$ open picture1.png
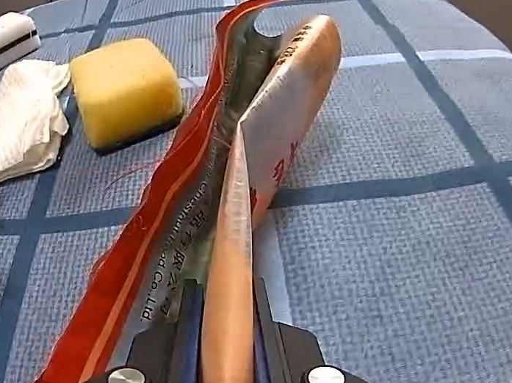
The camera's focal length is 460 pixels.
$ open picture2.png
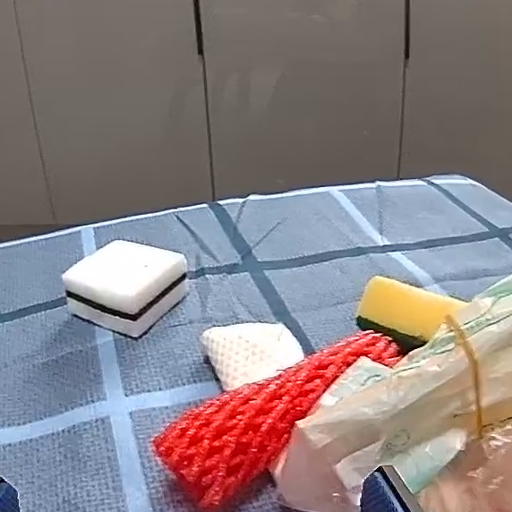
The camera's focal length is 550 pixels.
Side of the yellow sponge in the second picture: right.
